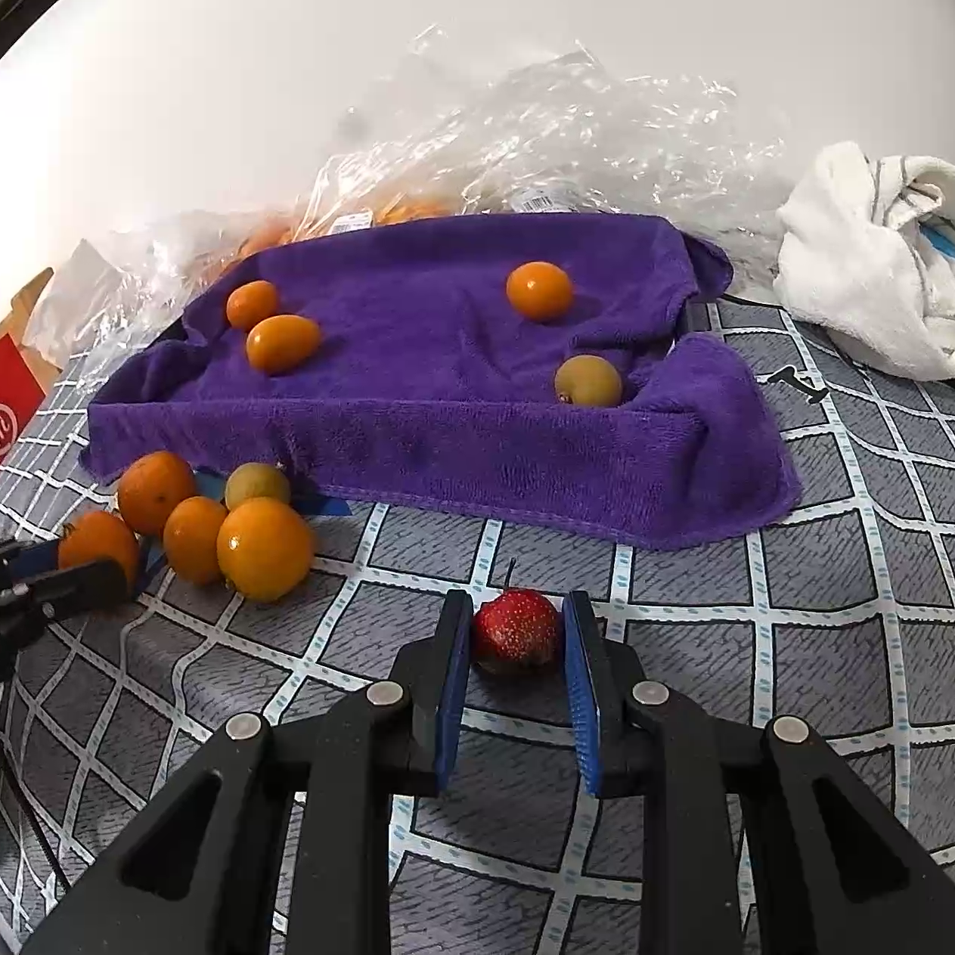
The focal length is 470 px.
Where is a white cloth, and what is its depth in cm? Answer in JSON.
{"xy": [862, 270], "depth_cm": 16.1}
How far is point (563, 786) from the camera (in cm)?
9.5
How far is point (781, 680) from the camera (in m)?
0.10
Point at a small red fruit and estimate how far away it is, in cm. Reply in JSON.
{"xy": [517, 628], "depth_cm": 10.5}
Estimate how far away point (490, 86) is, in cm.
30.4
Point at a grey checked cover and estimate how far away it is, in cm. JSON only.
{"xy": [879, 615], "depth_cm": 10.1}
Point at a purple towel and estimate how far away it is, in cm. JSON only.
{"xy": [429, 321], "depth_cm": 24.4}
